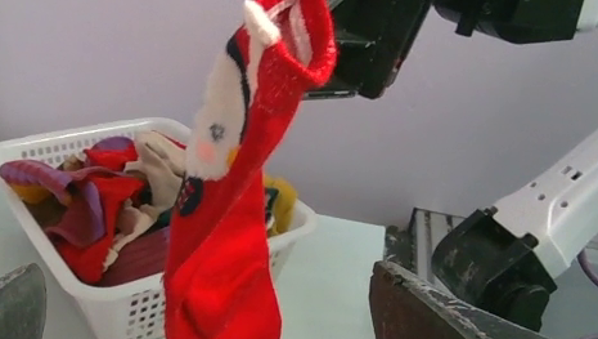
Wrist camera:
Query: How much extra distance from the camera does the point at <242, 166> have compared with the point at <410, 304>? Tell me briefly.
Result: Roughly 2.0 inches.
Query: Is the point at <423, 67> set back farther from the camera than the point at <543, 203>?
Result: Yes.
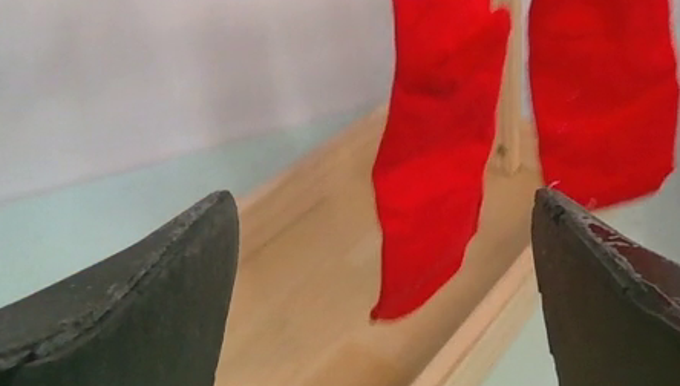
Query: How much extra distance from the camera does the point at <418, 339> have compared with the point at <604, 163>? Tell me briefly.
Result: Roughly 6.4 inches.
Query: Is the point at <141, 288> set back farther from the camera than the point at <634, 178>?
Result: No.
